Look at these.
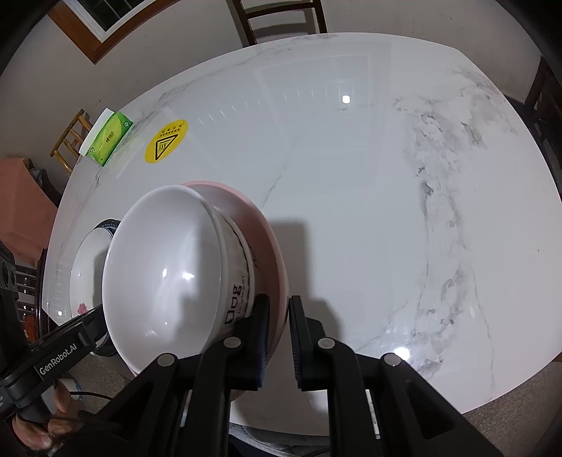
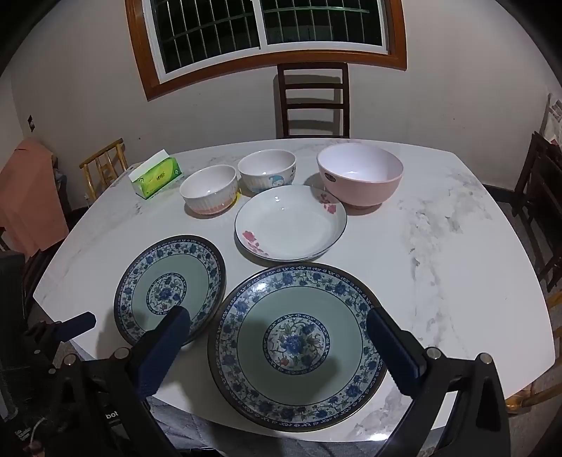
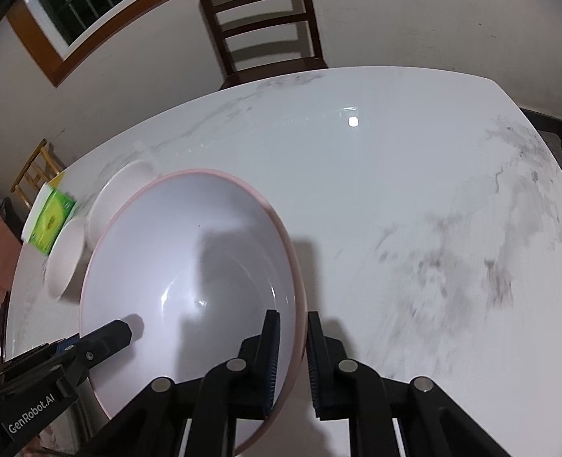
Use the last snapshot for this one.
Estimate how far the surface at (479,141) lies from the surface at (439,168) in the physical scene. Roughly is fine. Around 10 centimetres
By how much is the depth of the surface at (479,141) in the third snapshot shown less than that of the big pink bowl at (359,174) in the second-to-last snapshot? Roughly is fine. 17 centimetres
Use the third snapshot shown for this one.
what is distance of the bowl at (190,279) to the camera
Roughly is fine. Around 17 centimetres
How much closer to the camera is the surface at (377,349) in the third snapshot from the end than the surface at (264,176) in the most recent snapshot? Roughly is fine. 12 centimetres
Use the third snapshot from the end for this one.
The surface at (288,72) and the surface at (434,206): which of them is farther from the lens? The surface at (288,72)
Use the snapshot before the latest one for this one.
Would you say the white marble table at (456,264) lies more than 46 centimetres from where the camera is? No
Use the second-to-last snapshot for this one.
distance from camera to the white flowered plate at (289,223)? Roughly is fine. Around 36 centimetres
